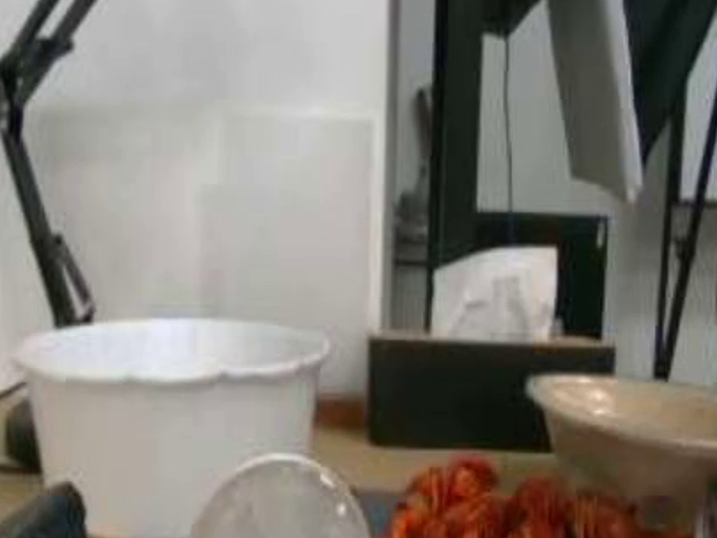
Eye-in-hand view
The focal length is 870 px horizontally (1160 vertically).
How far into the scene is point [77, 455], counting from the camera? ~21.0in
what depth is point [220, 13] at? ~34.2in
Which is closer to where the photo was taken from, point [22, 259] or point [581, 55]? point [22, 259]
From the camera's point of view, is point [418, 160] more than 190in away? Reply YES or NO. NO
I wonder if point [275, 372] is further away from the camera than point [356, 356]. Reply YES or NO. NO
